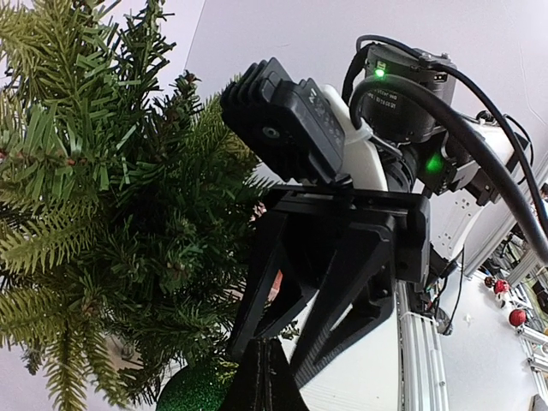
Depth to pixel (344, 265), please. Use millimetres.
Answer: I'd estimate 122 mm.
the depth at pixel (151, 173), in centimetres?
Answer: Somewhere near 11.5 cm.
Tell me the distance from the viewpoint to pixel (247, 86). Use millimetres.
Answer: Somewhere near 101 mm.
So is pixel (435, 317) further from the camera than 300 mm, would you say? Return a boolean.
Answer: True
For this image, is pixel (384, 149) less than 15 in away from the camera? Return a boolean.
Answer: True
